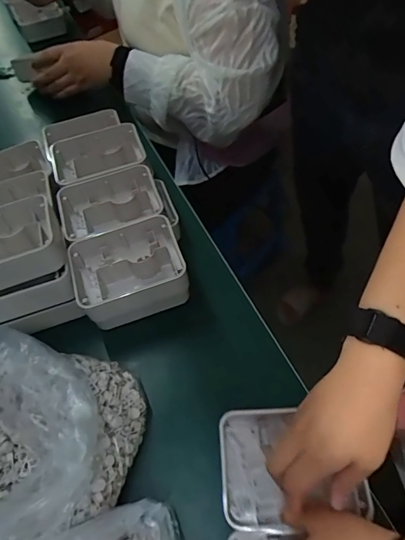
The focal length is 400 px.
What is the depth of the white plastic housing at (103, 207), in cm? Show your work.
Edge pixels: (60, 217), (157, 189)
True span: about 13.6 cm
Span in the image = sqrt((157 - 60)^2 + (217 - 189)^2) = 101 px
Depth = focal length * true span / span in the image = 400 * 13.6 / 101 = 53.9 cm
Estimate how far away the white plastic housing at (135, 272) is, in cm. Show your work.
Edge pixels: (74, 294), (183, 258)
True span: about 14.2 cm
Span in the image = sqrt((183 - 74)^2 + (294 - 258)^2) = 115 px
Depth = focal length * true span / span in the image = 400 * 14.2 / 115 = 49.4 cm
